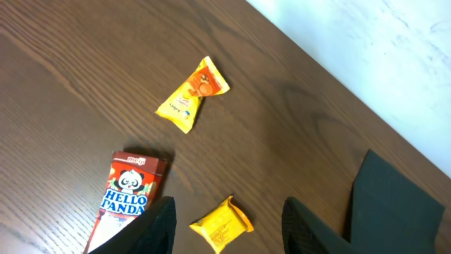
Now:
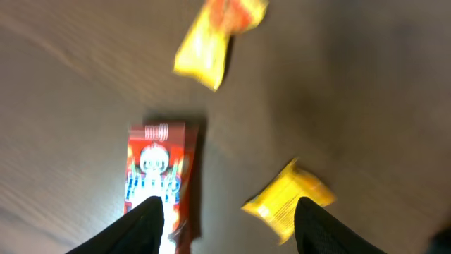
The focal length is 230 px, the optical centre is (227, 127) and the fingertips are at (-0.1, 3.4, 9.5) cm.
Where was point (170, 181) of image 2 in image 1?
[140, 196]
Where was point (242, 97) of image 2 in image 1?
[204, 141]
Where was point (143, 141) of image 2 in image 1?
[125, 163]
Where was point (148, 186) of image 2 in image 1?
[121, 198]
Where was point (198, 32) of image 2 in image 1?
[182, 90]
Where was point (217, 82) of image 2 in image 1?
[188, 127]
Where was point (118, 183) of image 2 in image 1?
[92, 194]
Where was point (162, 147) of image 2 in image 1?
[138, 171]
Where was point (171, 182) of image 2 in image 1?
[140, 198]
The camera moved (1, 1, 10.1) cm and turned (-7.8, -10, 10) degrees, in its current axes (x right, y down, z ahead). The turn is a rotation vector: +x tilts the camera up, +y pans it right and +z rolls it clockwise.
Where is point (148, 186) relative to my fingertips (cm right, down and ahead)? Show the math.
Same point in image 1: (121, 198)
Lens distortion: small
Without the rotation = (121, 198) rotated by (7.8, 10, -10) degrees = (179, 174)
Disparity in x = 179 - 148 = 31 px
Pixels from centre = 179 - 227 = -48 px
Depth = (focal length * move right - pixels from centre * move ahead) / disparity = (230 * 1 - (-48) * 10.1) / 31 = (230 - (-484.8)) / 31 = 714.8 / 31 = 23.1 cm
Right of the camera = (x - centre x) * depth / focal length = (148 - 227) * 23.1 / 230 = -7.9 cm
Down from the camera = (y - centre y) * depth / focal length = (186 - 127) * 23.1 / 230 = 5.9 cm
Offset = (right, down, depth) - fingertips = (-7.9, 5.9, 23.1) - (-0.1, 3.4, 9.5) = (-7.8, 2.5, 13.6) cm
Between the fingers? no
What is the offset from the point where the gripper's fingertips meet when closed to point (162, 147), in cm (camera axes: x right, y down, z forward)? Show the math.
Same point in image 1: (138, 171)
Lens distortion: small
Without the rotation = (138, 171) rotated by (7.8, 10, -10) degrees = (188, 148)
Disparity in x = 188 - 162 = 26 px
Pixels from centre = 188 - 227 = -39 px
Depth = (focal length * move right - pixels from centre * move ahead) / disparity = (230 * 1 - (-39) * 10.1) / 26 = (230 - (-393.9)) / 26 = 623.9 / 26 = 24.0 cm
Right of the camera = (x - centre x) * depth / focal length = (162 - 227) * 24.0 / 230 = -6.8 cm
Down from the camera = (y - centre y) * depth / focal length = (147 - 127) * 24.0 / 230 = 2.1 cm
Offset = (right, down, depth) - fingertips = (-6.8, 2.1, 24.0) - (-0.1, 3.4, 9.5) = (-6.7, -1.3, 14.5) cm
Between the fingers? no
